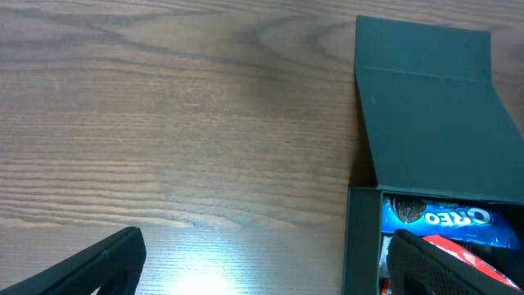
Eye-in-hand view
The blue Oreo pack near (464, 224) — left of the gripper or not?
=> No
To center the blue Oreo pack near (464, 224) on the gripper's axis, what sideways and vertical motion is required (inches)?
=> Right 9.1 inches; down 5.5 inches
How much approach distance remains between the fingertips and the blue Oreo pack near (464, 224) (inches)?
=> 6.5 inches
